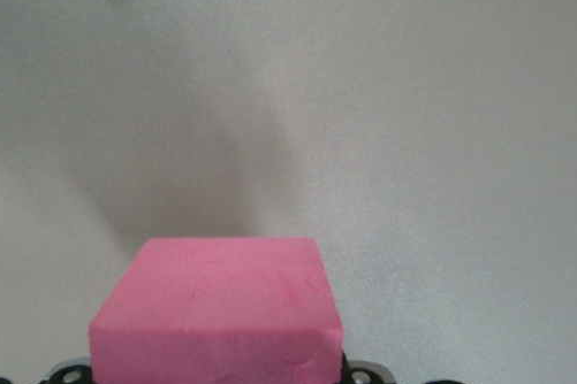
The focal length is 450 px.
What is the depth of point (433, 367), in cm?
23.6
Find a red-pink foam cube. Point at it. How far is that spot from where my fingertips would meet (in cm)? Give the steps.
Where the fingertips would meet: pixel (227, 351), depth ~ 16.4 cm
Red-pink foam cube: pixel (214, 338), depth ~ 10.4 cm
Ahead = object depth - fingertip depth = 10.4 - 16.4 = -6.0 cm
Right of the fingertips ~ 0.1 cm
Down from the fingertips ~ -2.6 cm
Straight-line distance = sqrt(ahead**2 + right**2 + down**2) = sqrt((-6.0)**2 + 0.1**2 + (-2.6)**2) = 6.5 cm
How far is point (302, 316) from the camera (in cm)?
10.9
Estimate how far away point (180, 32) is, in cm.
21.1
